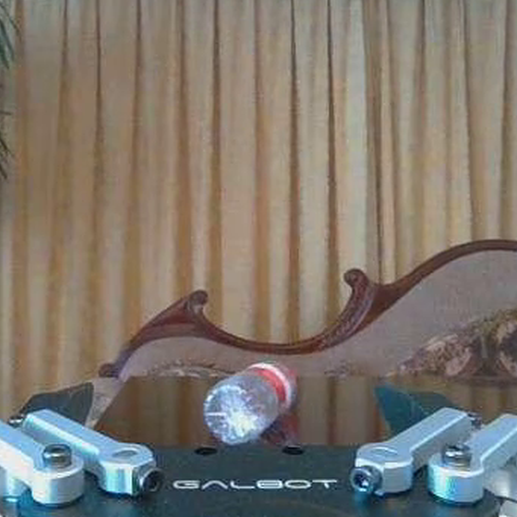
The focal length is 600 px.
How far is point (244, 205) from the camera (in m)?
2.620
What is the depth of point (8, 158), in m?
2.611
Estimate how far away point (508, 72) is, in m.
2.704
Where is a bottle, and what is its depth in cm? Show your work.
Pixel: (241, 407)
Opposite edges: (229, 378), (270, 422)
Size in pixels = √((270 - 229)² + (422 - 378)²) = 60 px
Physical size ≈ 6.1 cm
Distance from the camera = focal length · physical size / size in pixels = 600 · 6.1 / 60 = 61.0 cm
